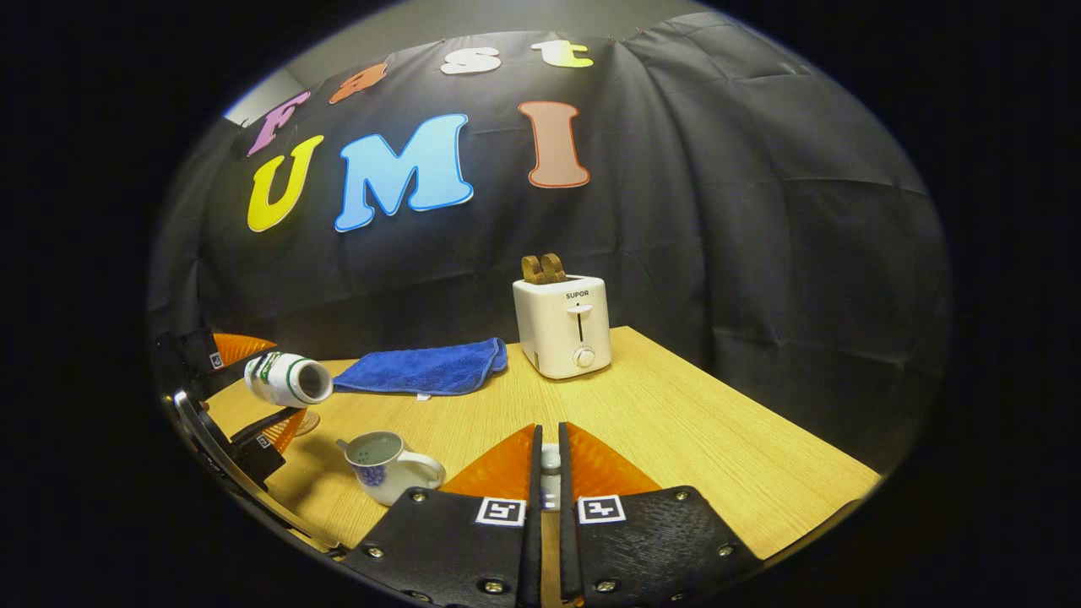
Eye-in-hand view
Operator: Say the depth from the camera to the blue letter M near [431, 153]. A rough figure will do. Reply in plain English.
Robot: Maybe 0.53 meters.
